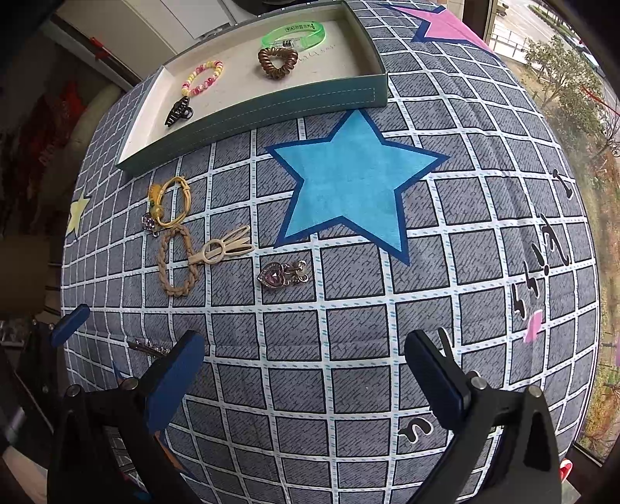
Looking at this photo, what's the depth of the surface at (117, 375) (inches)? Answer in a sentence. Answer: The distance from the camera to the surface at (117, 375) is 7.8 in.
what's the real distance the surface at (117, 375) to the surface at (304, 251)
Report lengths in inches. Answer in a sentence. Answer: The surface at (117, 375) and the surface at (304, 251) are 10.6 in apart.
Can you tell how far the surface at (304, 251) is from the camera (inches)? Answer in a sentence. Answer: The camera sees the surface at (304, 251) at a depth of 6.2 in.
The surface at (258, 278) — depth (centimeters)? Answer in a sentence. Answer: From where the picture was taken, the surface at (258, 278) is about 15.7 cm away.
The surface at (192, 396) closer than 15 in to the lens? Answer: Yep.
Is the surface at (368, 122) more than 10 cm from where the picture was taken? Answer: Yep.
